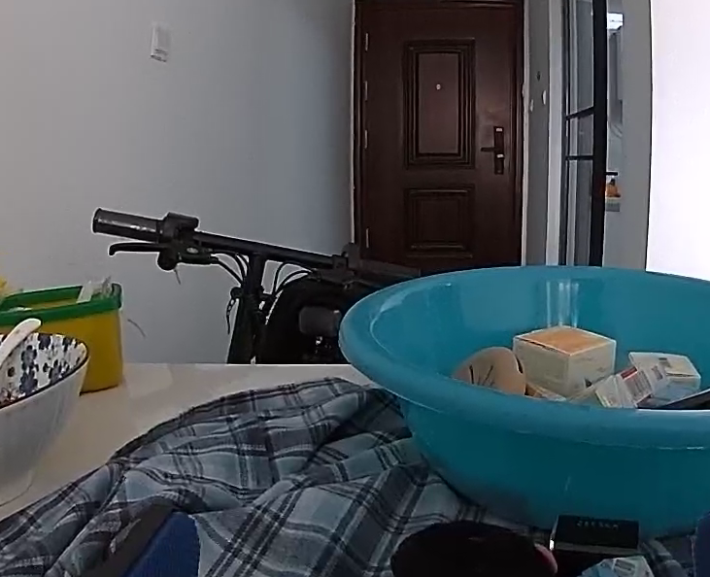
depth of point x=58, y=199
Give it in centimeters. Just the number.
102.2
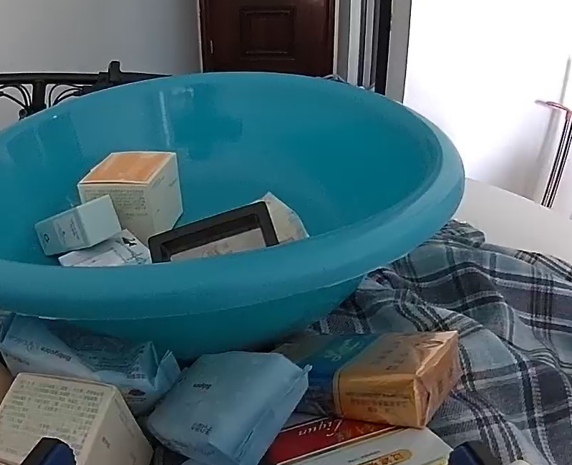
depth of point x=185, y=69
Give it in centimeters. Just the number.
344.6
